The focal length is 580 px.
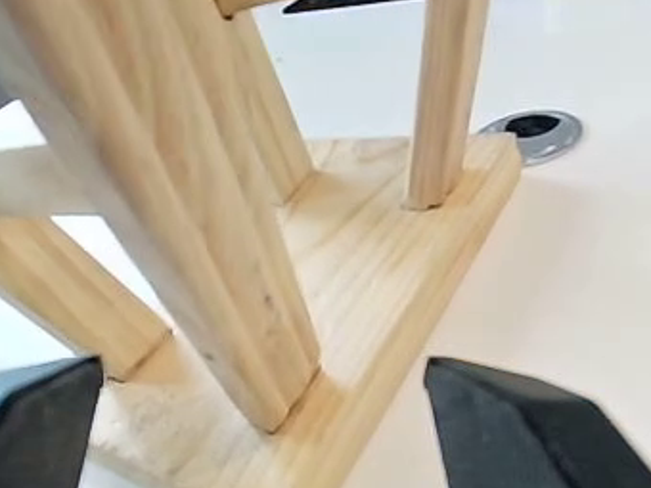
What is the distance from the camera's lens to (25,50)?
11.3 cm

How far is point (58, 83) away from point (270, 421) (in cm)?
12.9

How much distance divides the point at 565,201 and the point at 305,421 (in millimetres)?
181

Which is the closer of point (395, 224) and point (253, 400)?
point (253, 400)

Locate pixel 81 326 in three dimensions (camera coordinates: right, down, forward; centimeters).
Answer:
(-10.0, 3.3, 22.8)

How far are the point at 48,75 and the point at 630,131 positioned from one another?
1.027 ft

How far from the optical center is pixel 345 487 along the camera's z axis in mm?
205

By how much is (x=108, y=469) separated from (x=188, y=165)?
165 mm

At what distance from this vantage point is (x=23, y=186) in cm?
16.6

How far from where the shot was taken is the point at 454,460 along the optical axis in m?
0.091

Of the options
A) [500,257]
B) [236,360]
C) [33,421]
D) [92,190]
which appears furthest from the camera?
[500,257]

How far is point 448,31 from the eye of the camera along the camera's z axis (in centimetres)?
24.7

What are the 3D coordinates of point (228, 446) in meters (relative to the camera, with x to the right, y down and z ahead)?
(-0.035, 0.074, 0.201)

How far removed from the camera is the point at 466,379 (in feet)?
0.289

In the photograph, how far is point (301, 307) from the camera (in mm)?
202

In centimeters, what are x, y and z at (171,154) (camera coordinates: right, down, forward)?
(-3.7, -2.1, 14.1)

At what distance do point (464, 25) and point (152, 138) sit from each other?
15.3cm

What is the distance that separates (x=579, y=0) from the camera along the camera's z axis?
1.689ft

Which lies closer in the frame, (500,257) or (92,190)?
(92,190)

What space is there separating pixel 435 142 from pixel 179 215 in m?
0.157

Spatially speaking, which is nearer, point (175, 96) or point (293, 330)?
point (175, 96)

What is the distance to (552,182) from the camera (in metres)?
0.325

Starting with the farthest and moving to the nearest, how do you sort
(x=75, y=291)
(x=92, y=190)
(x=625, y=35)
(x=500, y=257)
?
(x=625, y=35)
(x=500, y=257)
(x=75, y=291)
(x=92, y=190)
